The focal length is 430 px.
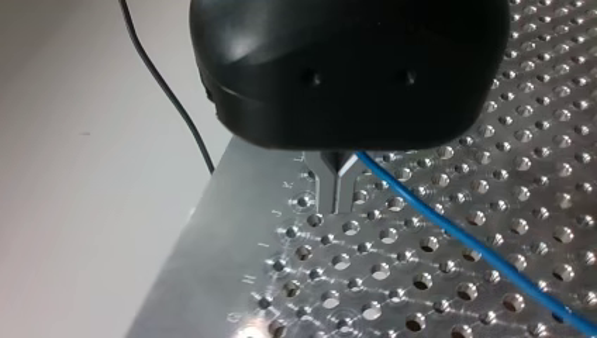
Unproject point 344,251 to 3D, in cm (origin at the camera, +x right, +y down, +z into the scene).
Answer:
(2.1, 3.6, 22.0)

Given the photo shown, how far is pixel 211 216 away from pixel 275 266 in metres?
0.05

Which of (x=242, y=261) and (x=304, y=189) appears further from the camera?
(x=304, y=189)

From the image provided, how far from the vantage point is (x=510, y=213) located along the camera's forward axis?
0.720ft

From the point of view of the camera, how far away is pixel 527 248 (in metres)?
0.21

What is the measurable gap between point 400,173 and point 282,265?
84mm

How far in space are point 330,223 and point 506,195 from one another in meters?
0.09

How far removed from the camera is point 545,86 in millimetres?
264

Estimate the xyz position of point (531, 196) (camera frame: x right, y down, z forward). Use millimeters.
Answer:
(118, 7, 223)

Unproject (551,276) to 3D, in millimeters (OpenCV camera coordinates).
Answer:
(114, 44, 198)

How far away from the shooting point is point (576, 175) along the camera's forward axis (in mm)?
226

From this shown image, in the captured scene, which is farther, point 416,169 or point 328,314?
point 416,169

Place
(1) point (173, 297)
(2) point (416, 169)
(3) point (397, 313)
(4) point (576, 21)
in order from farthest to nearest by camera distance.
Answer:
(4) point (576, 21) → (2) point (416, 169) → (1) point (173, 297) → (3) point (397, 313)

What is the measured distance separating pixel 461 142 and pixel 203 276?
16.3 cm

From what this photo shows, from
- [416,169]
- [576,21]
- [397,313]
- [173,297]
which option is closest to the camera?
[397,313]

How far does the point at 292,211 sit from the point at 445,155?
0.307ft

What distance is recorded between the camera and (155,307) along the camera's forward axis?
21.7cm

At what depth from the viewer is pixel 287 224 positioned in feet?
0.77

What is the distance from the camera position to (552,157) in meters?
0.23

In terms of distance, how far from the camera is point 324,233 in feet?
0.75

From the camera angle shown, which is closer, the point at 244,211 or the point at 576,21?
the point at 244,211

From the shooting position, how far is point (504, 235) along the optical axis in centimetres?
21.3

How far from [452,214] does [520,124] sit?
75mm
